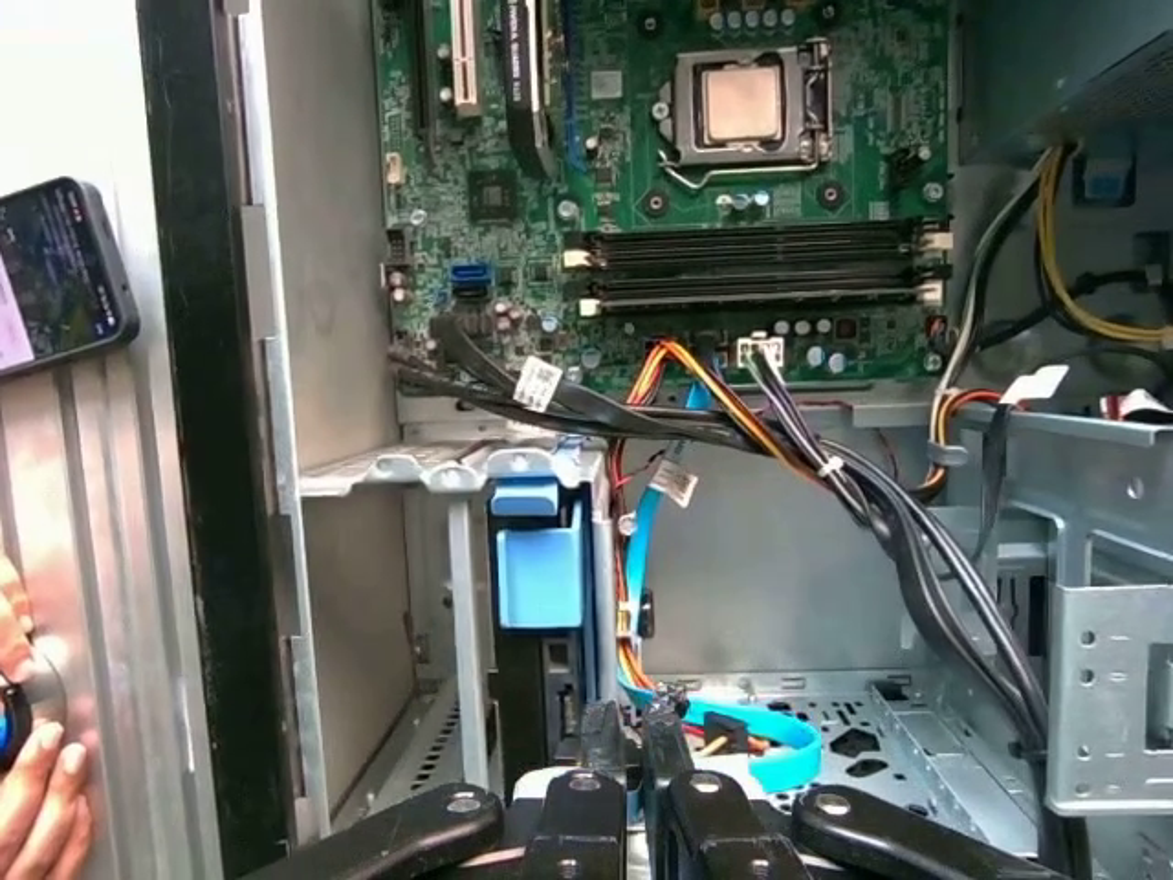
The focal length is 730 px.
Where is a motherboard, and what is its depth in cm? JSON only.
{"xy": [616, 175], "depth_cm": 31.3}
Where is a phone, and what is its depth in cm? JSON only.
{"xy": [66, 307], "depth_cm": 33.8}
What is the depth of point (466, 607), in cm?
19.5
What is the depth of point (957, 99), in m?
0.309
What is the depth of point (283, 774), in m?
0.184
